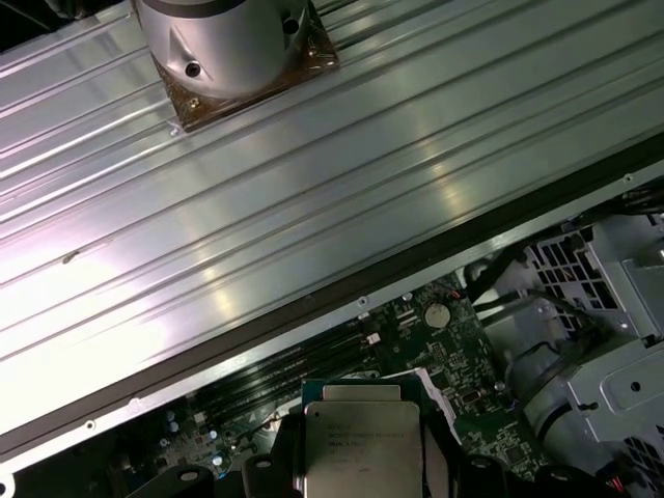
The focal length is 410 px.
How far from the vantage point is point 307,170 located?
0.381m

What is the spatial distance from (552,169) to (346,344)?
248 mm

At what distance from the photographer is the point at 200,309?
0.373 metres

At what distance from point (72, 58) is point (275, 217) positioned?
26.1cm

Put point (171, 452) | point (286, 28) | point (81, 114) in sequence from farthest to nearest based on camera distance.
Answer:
point (81, 114) → point (286, 28) → point (171, 452)

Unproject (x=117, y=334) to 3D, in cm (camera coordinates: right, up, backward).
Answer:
(-19.4, -7.3, -37.3)

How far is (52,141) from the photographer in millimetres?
394

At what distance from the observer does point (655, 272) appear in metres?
0.251

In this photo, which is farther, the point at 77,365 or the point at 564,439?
the point at 77,365

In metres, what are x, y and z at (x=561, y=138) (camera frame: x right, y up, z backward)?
(0.214, 0.108, -0.377)

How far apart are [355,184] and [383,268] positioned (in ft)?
0.659

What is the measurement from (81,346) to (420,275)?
335 mm

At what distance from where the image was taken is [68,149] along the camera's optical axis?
0.393 meters

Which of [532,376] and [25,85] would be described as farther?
[25,85]

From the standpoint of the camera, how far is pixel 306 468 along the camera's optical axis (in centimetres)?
14.7

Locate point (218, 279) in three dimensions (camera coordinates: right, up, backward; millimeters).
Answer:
(-102, -22, -375)

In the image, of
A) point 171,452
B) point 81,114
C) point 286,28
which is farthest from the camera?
point 81,114

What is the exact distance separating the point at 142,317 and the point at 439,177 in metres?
0.300

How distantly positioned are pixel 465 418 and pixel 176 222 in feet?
0.988

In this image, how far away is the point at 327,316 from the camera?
189 mm

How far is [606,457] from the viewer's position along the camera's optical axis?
0.328 m

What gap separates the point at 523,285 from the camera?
1.149 ft

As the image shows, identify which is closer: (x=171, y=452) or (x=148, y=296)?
(x=171, y=452)
